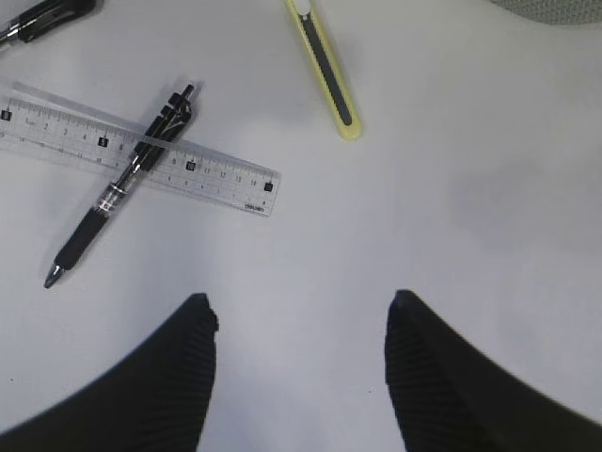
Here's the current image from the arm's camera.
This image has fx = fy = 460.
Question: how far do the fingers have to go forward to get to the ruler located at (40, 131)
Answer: 15.7 cm

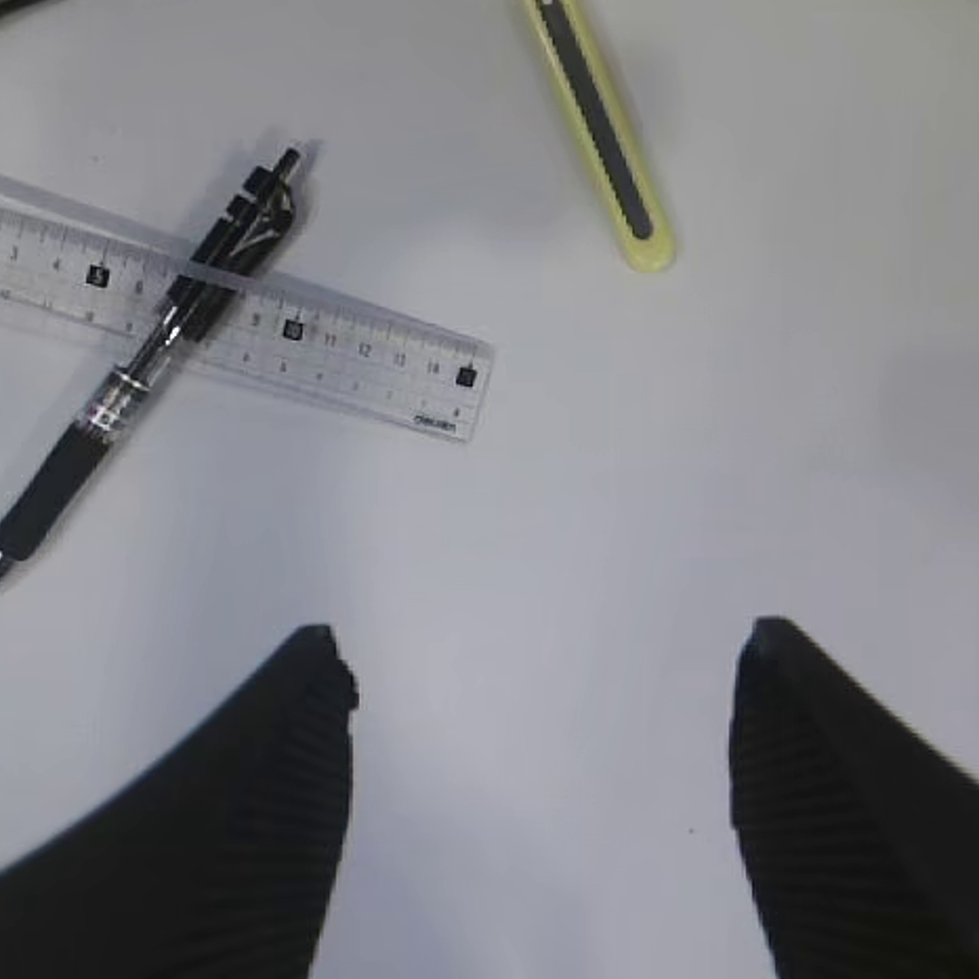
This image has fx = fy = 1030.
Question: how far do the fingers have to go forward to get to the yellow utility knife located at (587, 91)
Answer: 20.2 cm

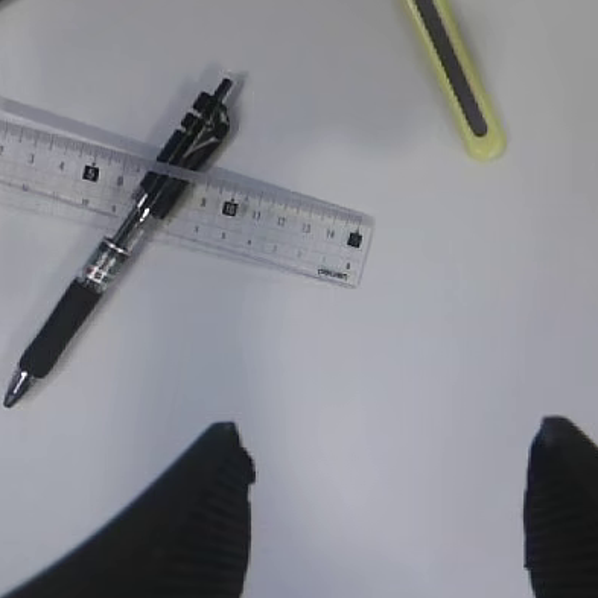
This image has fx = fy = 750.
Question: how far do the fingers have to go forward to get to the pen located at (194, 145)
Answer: 17.8 cm

